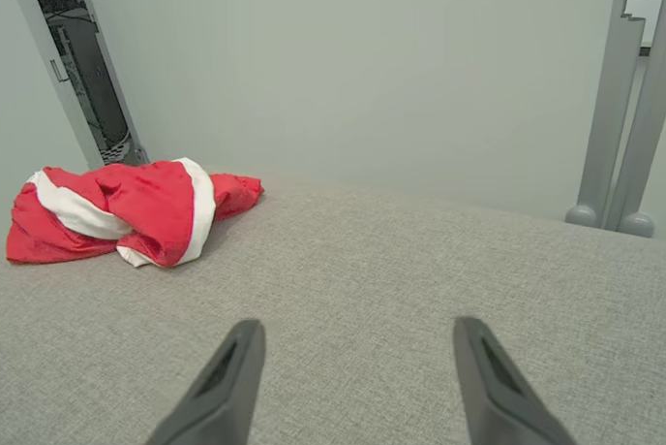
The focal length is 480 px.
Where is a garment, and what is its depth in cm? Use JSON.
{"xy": [141, 211], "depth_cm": 36.3}
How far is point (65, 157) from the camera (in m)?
0.857
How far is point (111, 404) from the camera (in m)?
0.263
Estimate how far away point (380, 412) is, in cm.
23.2
